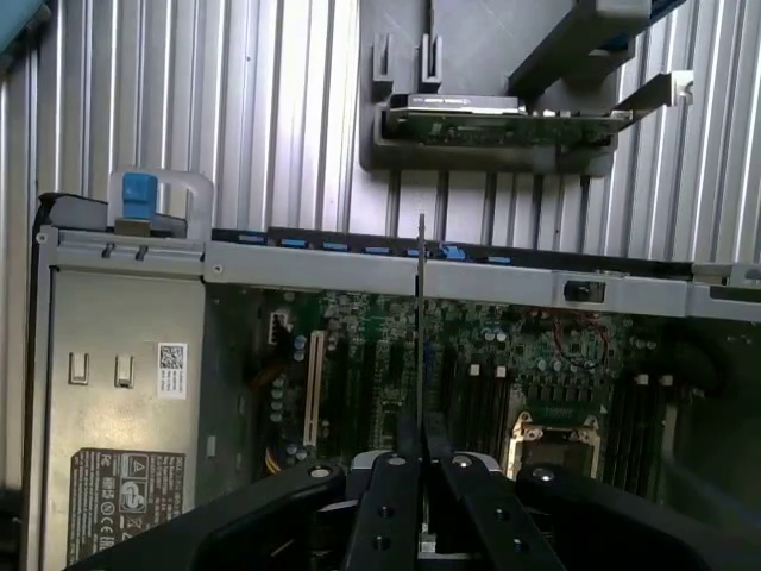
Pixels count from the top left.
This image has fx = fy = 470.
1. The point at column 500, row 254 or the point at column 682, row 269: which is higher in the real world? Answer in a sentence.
The point at column 682, row 269 is higher.
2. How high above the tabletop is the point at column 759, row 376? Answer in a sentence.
Its height is 9.9cm.
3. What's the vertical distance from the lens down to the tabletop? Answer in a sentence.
The camera is at 38.0cm.
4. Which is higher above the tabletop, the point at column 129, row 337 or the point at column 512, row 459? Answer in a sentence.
The point at column 129, row 337 is higher.
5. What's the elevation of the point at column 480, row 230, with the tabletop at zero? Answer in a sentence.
It's 0.0cm up.
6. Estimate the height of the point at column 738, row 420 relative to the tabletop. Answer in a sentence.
Its height is 8.6cm.
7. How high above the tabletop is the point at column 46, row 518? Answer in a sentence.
It's 16.5cm up.
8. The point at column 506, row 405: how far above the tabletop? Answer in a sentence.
It's 2.4cm up.
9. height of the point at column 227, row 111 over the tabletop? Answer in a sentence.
It's 0.0cm up.
